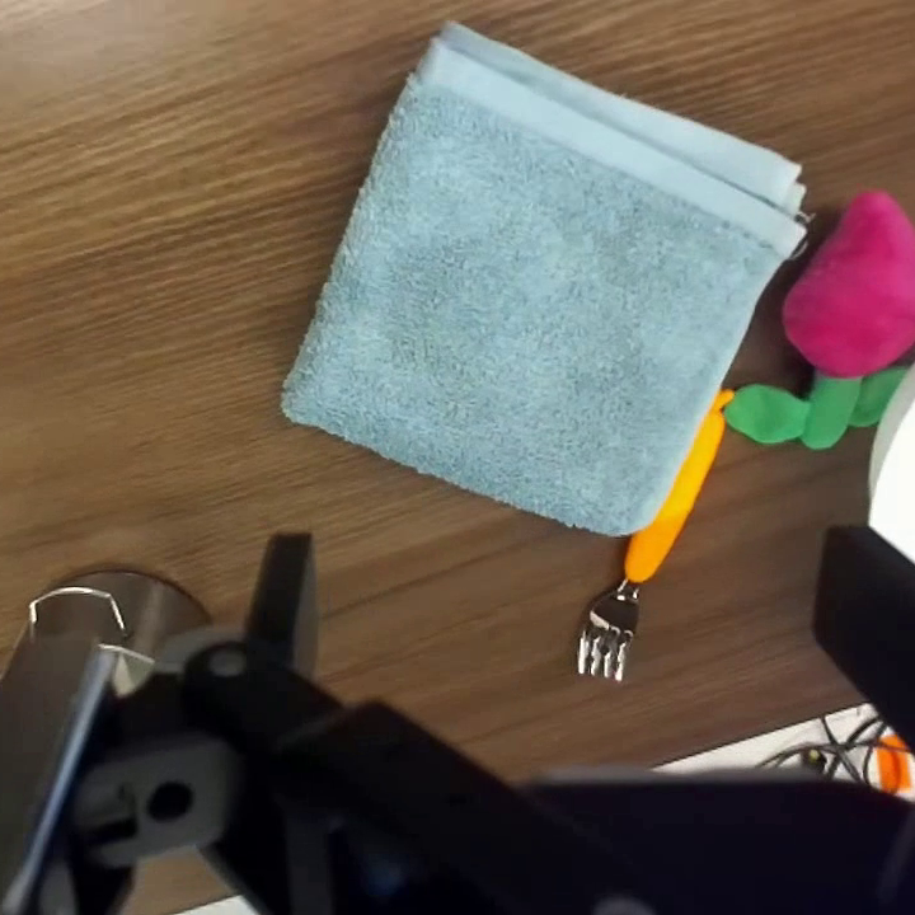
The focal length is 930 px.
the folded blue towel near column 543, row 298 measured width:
0.168 m
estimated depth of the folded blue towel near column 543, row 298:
0.373 m
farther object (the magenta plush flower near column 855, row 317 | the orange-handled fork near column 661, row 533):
the orange-handled fork
